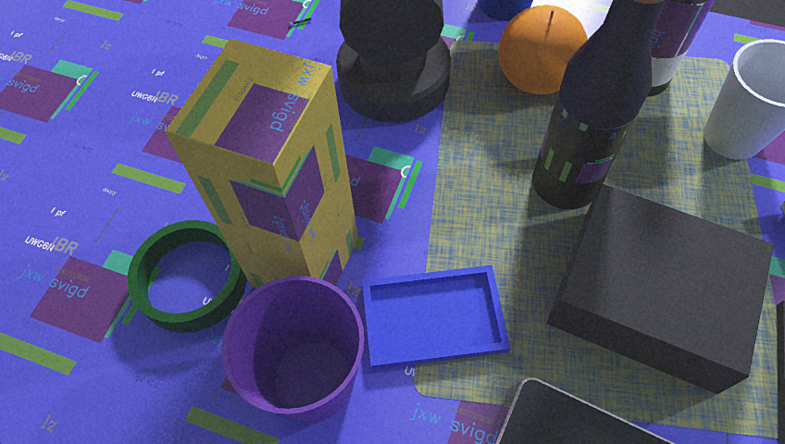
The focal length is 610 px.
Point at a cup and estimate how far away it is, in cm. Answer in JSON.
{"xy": [745, 110], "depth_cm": 50.6}
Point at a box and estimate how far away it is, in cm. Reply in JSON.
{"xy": [665, 289], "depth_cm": 44.8}
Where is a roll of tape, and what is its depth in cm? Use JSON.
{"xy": [162, 248], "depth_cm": 52.0}
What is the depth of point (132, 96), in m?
0.617
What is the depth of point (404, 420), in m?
0.455
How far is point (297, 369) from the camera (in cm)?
47.2
